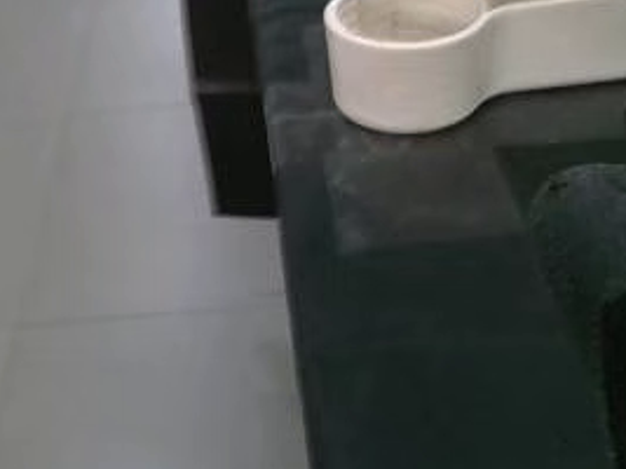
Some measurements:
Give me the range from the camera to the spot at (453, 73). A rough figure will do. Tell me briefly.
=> Looks like 12 inches.
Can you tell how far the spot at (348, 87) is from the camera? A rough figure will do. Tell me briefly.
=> Roughly 13 inches.
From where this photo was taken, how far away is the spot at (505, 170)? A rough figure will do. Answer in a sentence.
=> That's 12 inches.
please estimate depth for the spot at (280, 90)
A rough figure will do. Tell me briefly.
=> 14 inches from the camera.
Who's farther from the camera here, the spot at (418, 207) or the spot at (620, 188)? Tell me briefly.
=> the spot at (418, 207)
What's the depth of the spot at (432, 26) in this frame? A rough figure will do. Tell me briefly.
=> Roughly 13 inches from the viewpoint.
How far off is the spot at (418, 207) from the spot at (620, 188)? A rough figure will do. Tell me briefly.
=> ~8 inches
